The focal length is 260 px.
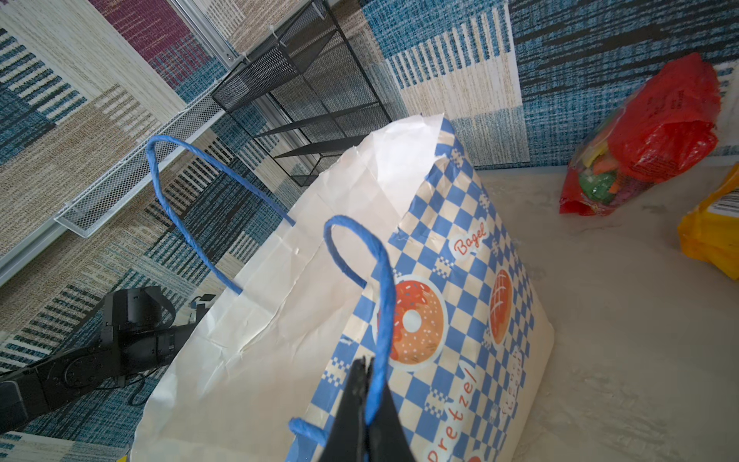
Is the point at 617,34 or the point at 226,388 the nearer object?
the point at 226,388

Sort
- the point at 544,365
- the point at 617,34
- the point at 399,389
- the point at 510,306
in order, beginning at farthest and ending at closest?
the point at 617,34 → the point at 544,365 → the point at 510,306 → the point at 399,389

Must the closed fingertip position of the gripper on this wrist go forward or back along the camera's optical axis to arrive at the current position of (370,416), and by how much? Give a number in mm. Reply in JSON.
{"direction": "back", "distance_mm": 26}

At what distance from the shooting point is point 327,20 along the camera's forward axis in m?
0.436

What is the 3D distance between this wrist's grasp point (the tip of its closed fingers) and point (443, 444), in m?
0.109

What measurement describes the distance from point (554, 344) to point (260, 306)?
333mm

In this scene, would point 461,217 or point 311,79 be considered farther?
point 311,79

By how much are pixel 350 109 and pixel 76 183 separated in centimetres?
57.6

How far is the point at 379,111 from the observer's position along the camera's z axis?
21.99 inches

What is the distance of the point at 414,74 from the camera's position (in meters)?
0.492

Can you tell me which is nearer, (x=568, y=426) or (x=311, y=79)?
(x=568, y=426)

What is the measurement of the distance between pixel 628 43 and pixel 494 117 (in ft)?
0.589

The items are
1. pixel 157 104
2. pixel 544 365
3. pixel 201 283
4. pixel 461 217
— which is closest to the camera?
pixel 461 217

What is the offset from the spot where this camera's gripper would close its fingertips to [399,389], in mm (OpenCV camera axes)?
(21, 36, 54)

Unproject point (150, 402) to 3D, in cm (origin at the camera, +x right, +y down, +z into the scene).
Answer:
(-16.4, 12.5, 19.8)

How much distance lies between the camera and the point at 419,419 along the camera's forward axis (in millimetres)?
151

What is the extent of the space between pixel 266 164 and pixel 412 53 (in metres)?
0.525

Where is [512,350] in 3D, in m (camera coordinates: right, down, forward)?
(0.130, 0.101, 0.230)

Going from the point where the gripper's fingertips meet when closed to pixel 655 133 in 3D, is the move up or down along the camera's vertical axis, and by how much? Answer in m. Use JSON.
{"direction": "up", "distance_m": 0.141}

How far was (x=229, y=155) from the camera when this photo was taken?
0.722 m

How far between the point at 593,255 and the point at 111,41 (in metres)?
0.944

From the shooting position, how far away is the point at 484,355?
187 mm

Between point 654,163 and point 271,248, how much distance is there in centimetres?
40.1

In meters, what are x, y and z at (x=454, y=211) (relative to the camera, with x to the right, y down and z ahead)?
(0.064, -0.011, 0.186)

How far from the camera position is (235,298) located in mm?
231

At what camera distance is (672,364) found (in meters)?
0.251

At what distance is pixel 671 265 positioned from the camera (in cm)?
29.5
